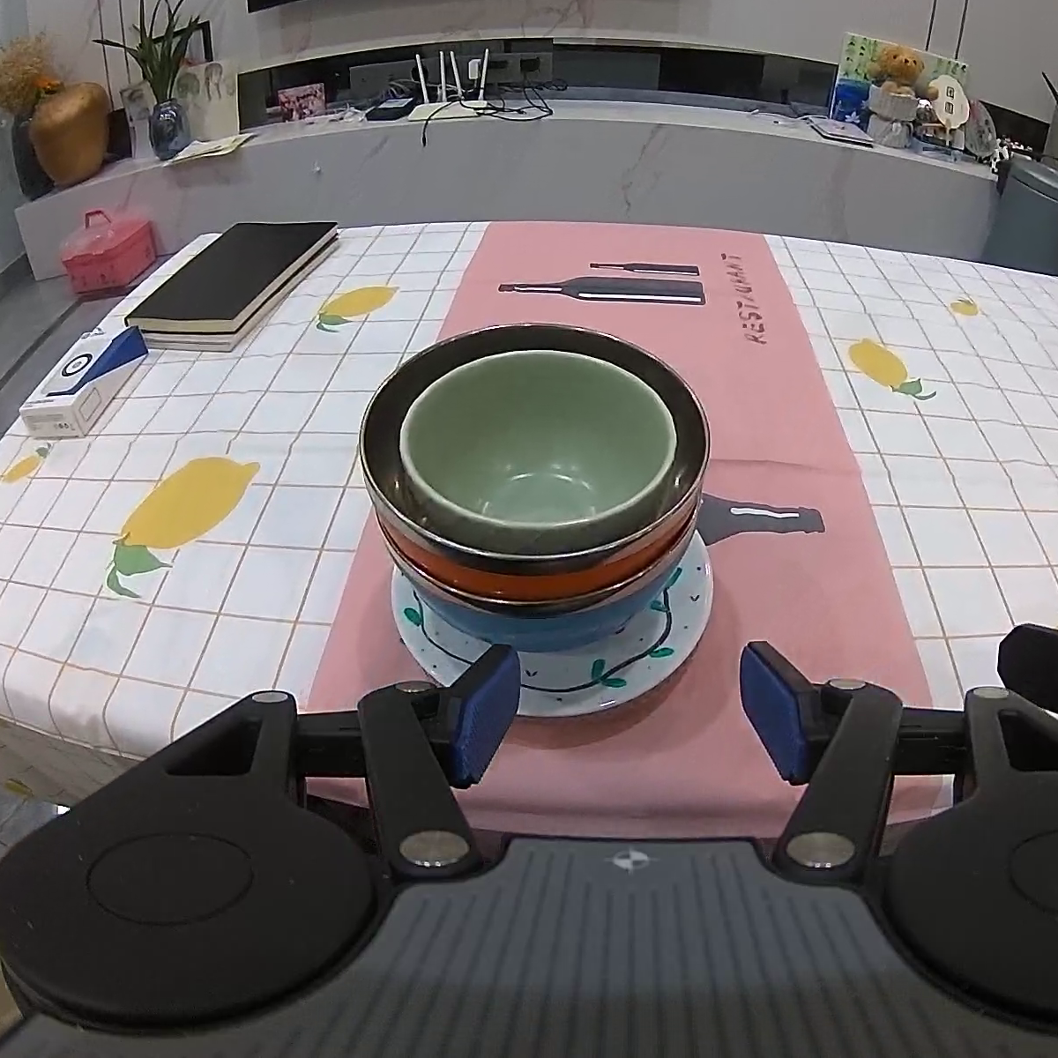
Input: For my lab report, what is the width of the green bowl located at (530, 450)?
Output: ~9.8 centimeters
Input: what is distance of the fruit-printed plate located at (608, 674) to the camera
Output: ~27.5 centimeters
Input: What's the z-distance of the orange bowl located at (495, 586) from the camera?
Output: ~20.8 centimeters
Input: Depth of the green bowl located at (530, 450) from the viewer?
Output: ~26.8 centimeters
